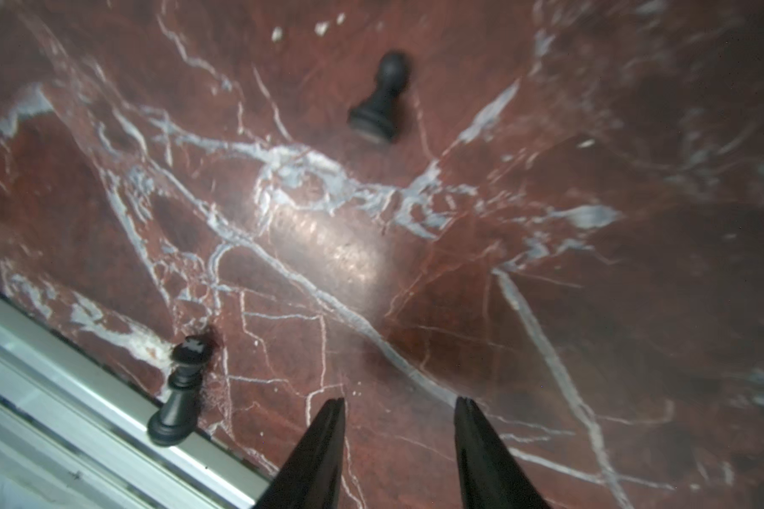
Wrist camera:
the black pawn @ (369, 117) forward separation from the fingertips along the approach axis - 2.6 cm.
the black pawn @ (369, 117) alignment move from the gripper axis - 0.9 cm left and 8.3 cm up.
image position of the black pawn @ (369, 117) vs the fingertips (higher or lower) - Higher.
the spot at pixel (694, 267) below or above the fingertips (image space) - Above.
